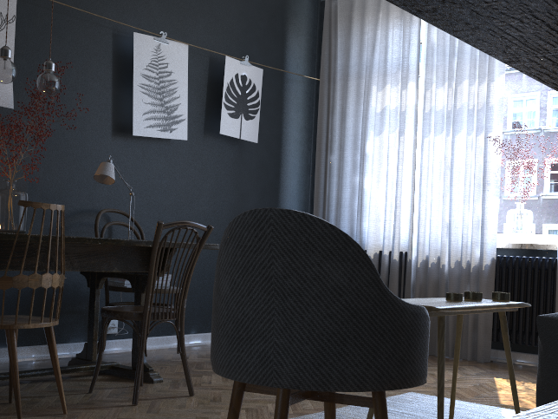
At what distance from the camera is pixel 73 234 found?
4792 millimetres

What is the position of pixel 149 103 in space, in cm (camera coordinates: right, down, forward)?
(-84, -69, 512)

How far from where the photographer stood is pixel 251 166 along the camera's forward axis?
600 cm

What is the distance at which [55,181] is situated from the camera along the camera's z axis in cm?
470

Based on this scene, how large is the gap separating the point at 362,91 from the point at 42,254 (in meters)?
3.31

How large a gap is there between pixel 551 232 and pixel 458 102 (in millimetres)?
1130

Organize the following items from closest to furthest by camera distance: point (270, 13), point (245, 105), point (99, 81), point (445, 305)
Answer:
point (445, 305) < point (99, 81) < point (245, 105) < point (270, 13)

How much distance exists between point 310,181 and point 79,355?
9.21ft

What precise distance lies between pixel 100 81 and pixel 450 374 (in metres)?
2.84

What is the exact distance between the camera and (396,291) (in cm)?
569

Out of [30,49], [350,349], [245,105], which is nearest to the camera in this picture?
[350,349]

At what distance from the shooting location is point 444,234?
5432mm

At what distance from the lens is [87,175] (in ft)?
16.0

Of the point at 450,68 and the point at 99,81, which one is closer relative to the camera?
the point at 99,81

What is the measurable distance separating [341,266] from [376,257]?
4.01 m

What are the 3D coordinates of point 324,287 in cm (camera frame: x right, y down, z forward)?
(11, 19, 191)

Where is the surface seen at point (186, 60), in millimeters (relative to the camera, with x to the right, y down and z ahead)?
(-629, -1019, 5368)

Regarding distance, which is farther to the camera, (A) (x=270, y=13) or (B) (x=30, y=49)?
(A) (x=270, y=13)

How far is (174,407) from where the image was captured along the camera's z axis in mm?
3353

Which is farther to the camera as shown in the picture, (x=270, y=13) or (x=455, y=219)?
(x=270, y=13)

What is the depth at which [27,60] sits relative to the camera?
4571 mm

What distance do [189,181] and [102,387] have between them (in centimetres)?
206

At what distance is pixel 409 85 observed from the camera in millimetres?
5812
